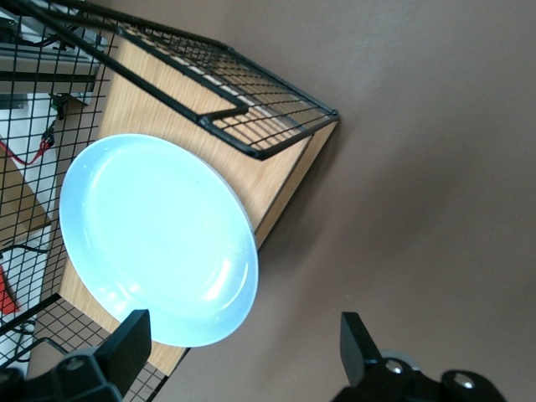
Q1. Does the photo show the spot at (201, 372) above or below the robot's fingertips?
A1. The spot at (201, 372) appears below the robot's fingertips in the photo.

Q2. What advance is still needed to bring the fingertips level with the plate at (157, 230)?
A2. Around 11 cm to go.

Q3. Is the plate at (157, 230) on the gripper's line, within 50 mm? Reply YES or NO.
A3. NO.

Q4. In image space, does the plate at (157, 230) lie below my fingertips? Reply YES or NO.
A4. NO.

